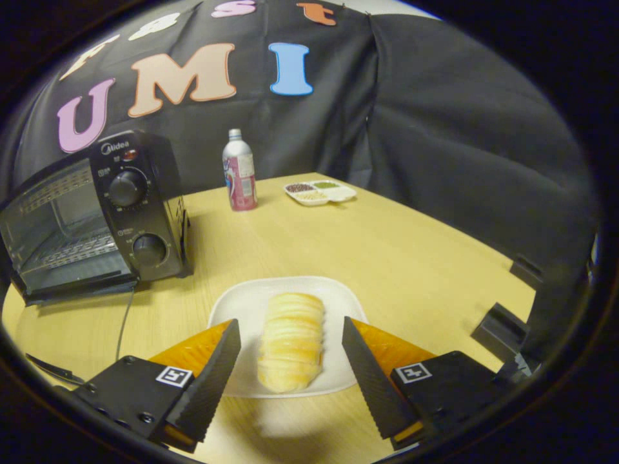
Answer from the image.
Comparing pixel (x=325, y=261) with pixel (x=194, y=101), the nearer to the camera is pixel (x=325, y=261).
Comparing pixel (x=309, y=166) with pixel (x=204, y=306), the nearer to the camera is pixel (x=204, y=306).
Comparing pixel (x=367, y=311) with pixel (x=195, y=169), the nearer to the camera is pixel (x=367, y=311).
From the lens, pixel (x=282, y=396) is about 10.3 centimeters away.
